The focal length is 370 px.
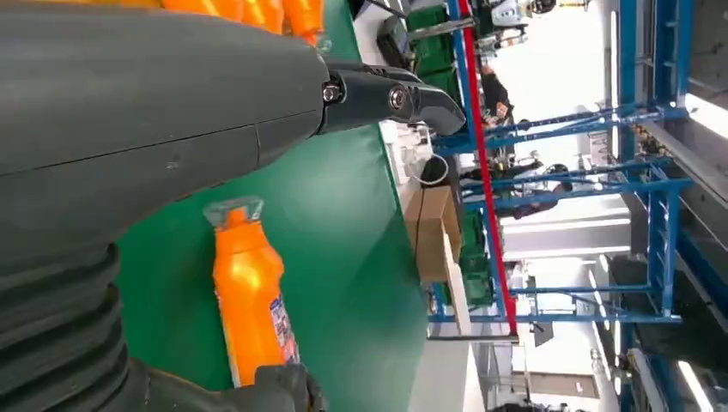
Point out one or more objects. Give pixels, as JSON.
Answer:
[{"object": "bottle", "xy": [250, 296]}]

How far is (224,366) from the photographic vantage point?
0.389m

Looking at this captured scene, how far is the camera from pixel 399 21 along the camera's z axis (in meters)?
1.001

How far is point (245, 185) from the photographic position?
17.92 inches
